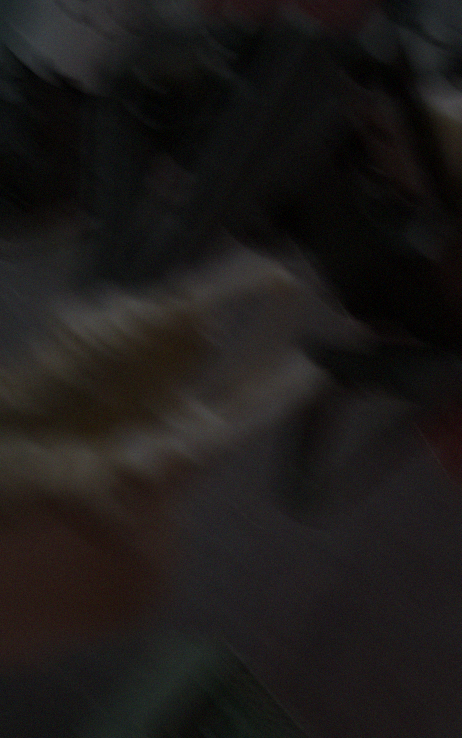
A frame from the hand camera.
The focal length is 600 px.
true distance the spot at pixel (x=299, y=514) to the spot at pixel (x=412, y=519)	52.5 centimetres
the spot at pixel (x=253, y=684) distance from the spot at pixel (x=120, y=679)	10.5 centimetres
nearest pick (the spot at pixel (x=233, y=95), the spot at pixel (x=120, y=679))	The spot at pixel (x=233, y=95)
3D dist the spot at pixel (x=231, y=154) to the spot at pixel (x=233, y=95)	1.3 centimetres
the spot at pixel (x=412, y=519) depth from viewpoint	67.7 centimetres
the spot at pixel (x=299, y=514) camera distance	20.0 centimetres
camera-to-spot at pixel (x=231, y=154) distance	13.1 centimetres
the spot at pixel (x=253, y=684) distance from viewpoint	45.0 centimetres
